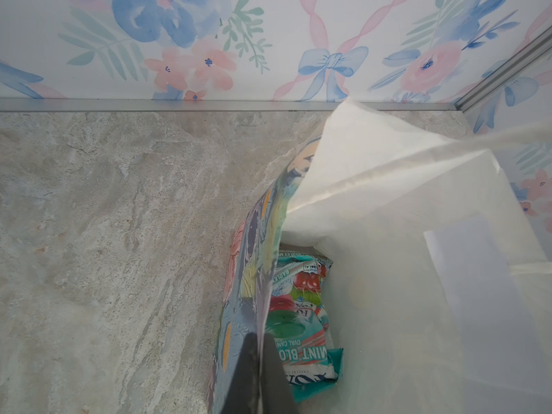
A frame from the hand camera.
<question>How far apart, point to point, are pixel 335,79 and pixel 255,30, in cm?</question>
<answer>About 21.2 cm apart.</answer>
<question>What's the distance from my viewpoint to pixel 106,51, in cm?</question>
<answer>About 32.1 cm from the camera.</answer>
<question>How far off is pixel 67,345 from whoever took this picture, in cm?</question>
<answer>Estimated at 24.6 cm.</answer>
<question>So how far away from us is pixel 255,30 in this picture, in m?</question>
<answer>Roughly 0.365 m from the viewpoint.</answer>
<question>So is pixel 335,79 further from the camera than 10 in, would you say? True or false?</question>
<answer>true</answer>
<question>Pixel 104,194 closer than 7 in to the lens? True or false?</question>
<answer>false</answer>
